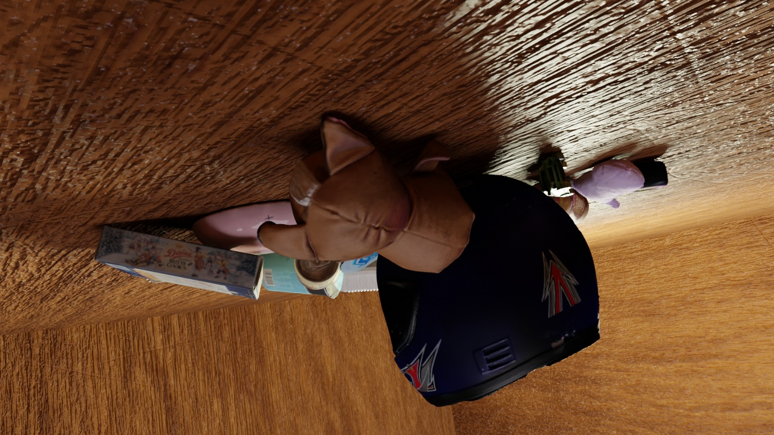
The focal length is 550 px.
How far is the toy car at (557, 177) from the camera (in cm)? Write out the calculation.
Opposite edges: (546, 152), (558, 197)
Physical size ≈ 5.4 cm
Size in the image = √((558 - 546)² + (197 - 152)²) = 47 px
Depth = focal length · physical size / size in the image = 550 · 5.4 / 47 = 63.2 cm
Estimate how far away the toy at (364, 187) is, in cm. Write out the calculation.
Opposite edges: (294, 169), (460, 254)
Physical size ≈ 16.4 cm
Size in the image = √((460 - 294)² + (254 - 169)²) = 186 px
Depth = focal length · physical size / size in the image = 550 · 16.4 / 186 = 48.5 cm
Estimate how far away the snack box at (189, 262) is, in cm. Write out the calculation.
Opposite edges: (98, 246), (261, 279)
Physical size ≈ 21.5 cm
Size in the image = √((261 - 98)² + (279 - 246)²) = 166 px
Depth = focal length · physical size / size in the image = 550 · 21.5 / 166 = 71.2 cm
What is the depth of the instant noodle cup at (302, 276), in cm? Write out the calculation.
Opposite edges: (262, 271), (342, 280)
Physical size ≈ 13.6 cm
Size in the image = √((342 - 262)² + (280 - 271)²) = 81 px
Depth = focal length · physical size / size in the image = 550 · 13.6 / 81 = 92.3 cm
